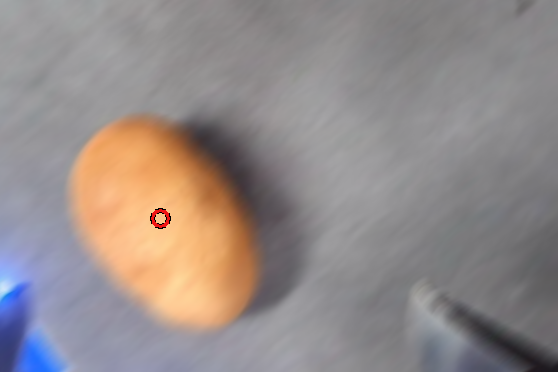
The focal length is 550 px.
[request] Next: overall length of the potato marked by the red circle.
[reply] 9.1 centimeters.
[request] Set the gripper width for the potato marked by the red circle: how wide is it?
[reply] 5.7 centimeters.
